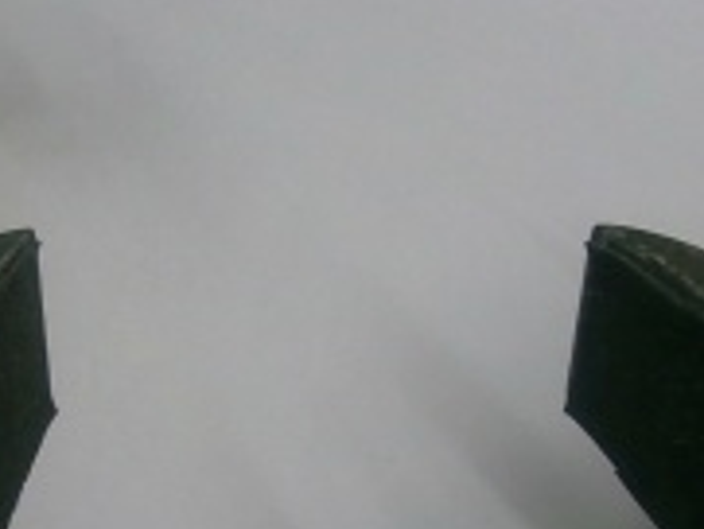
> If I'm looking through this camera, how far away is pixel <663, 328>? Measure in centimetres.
roughly 9.3 cm
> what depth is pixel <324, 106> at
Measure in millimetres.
roughly 321 mm
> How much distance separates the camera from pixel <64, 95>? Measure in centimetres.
roughly 34.3 cm
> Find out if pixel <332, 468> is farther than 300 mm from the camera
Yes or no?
no
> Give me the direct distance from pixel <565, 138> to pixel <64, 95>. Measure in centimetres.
roughly 19.8 cm
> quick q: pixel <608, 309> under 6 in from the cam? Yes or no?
yes
